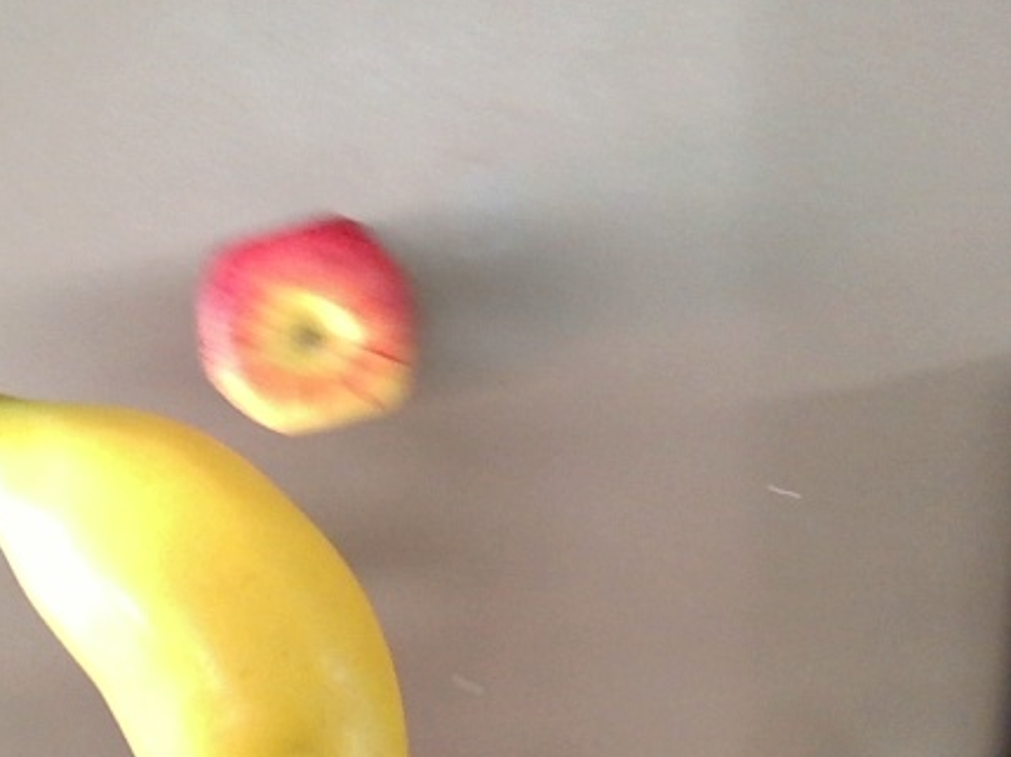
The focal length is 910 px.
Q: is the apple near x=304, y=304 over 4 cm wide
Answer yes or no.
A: yes
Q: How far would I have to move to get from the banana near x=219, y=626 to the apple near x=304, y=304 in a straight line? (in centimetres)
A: ~16.9 cm
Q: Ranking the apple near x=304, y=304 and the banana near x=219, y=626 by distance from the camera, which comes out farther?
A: the apple
